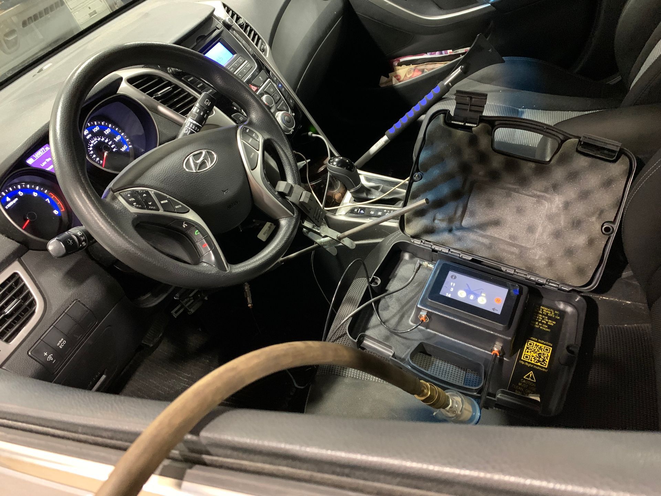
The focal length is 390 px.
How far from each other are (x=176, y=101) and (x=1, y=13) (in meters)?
0.57

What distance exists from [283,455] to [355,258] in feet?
2.67

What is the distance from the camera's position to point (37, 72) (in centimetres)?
97

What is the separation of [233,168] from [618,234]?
840 millimetres

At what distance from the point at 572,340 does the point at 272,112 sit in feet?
3.13

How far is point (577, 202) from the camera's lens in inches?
34.1

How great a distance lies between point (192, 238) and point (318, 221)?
33 centimetres

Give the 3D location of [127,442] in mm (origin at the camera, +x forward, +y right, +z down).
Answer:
(435, -227, 218)

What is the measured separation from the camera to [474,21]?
1325 millimetres

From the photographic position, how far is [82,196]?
0.55 meters

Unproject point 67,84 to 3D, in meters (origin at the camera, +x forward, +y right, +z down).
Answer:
(0.57, -0.39, -0.24)

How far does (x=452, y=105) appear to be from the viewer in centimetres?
110

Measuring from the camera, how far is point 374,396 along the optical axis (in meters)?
0.80

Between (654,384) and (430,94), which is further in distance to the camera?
(430,94)

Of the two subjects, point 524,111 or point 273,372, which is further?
point 524,111

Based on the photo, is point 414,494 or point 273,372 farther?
point 273,372

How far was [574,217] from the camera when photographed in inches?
34.3

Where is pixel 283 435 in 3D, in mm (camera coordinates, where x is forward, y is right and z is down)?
(394, -48, 191)

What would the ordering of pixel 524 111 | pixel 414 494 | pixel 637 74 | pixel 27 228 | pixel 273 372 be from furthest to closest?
pixel 524 111 → pixel 637 74 → pixel 27 228 → pixel 273 372 → pixel 414 494

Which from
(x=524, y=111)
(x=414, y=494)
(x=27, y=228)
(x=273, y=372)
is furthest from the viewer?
(x=524, y=111)

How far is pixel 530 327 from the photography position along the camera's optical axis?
33.7 inches

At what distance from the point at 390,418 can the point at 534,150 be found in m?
0.71

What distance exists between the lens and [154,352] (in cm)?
122
